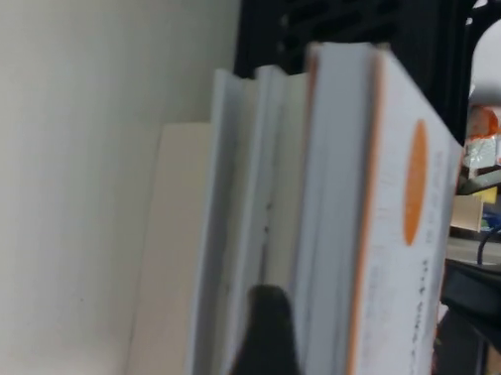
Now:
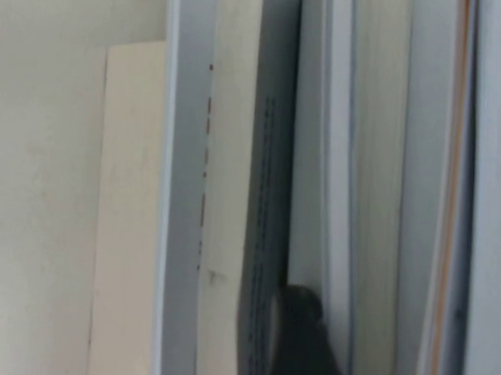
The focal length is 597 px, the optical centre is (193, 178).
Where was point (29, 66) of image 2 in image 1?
[118, 129]
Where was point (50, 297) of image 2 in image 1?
[114, 295]
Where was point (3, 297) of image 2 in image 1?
[87, 288]
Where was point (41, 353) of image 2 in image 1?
[104, 337]
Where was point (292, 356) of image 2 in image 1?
on the gripper
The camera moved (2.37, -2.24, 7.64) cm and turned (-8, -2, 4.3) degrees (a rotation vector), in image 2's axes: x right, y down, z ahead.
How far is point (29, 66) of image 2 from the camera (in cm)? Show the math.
Same point in image 1: (118, 129)
Lens distortion: small
Without the rotation = (118, 129) rotated by (8, 2, -4.3) degrees = (131, 49)
Shift in x = 131 - 29 = 102 px
Pixels from centre = 131 - 193 = -62 px
Depth = (focal length · move right - pixels from centre · move ahead) / shift = (597 · 2.37 - (-62) · 7.64) / 102 = (1414.89 - (-473.68)) / 102 = 1888.57 / 102 = 18.5 cm
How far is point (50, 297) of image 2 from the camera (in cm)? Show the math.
Same point in image 1: (114, 295)
Lens distortion: small
Without the rotation = (114, 295) rotated by (8, 2, -4.3) degrees = (142, 215)
Shift in x = 142 - 50 = 92 px
Pixels from centre = 142 - 193 = -51 px
Depth = (focal length · move right - pixels from centre · move ahead) / shift = (597 · 2.37 - (-51) · 7.64) / 92 = (1414.89 - (-389.64)) / 92 = 1804.53 / 92 = 19.6 cm
